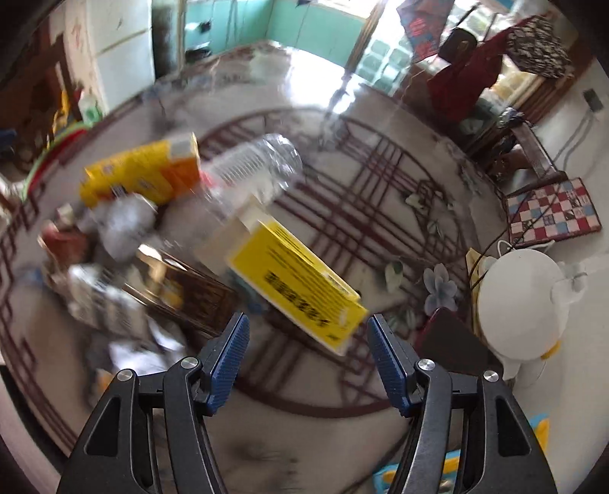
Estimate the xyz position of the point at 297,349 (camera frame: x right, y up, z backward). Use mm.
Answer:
(-7, -82, -195)

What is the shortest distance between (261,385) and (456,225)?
0.352 meters

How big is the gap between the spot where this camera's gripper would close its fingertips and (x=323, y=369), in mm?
93

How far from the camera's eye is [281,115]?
305 millimetres

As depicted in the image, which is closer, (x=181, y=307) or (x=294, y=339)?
(x=181, y=307)

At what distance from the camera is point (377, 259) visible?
0.251 meters

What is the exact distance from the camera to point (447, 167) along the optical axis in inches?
15.04

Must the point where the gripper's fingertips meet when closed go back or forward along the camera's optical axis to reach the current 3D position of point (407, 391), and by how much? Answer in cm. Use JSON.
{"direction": "back", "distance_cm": 6.4}

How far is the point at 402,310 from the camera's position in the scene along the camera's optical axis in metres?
0.236

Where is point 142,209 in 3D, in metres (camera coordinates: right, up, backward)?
(-0.136, 0.040, -0.159)

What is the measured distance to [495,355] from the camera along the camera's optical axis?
0.227m

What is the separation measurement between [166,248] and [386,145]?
353 millimetres

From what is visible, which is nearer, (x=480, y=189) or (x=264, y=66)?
(x=264, y=66)

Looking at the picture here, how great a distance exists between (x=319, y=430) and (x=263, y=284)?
146 millimetres

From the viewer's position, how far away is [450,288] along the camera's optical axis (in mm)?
267

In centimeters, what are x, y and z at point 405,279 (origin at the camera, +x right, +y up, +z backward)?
(11.5, -2.6, -25.2)

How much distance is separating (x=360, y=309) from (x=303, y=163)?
0.634ft

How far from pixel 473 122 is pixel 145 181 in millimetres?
1175

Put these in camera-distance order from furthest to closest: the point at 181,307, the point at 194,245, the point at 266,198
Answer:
the point at 266,198, the point at 194,245, the point at 181,307

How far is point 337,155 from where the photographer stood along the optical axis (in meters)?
0.297

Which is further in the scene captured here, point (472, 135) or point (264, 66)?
point (472, 135)

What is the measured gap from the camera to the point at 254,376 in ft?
0.581

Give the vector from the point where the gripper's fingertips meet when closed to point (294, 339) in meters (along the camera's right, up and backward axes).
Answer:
(-0.010, -0.037, -0.068)

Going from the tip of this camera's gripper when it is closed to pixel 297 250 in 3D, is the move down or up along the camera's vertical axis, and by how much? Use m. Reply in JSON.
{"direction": "up", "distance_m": 0.041}

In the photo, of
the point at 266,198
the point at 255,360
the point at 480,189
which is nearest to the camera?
the point at 255,360

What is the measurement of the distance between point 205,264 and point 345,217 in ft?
0.520

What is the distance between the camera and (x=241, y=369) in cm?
17.7
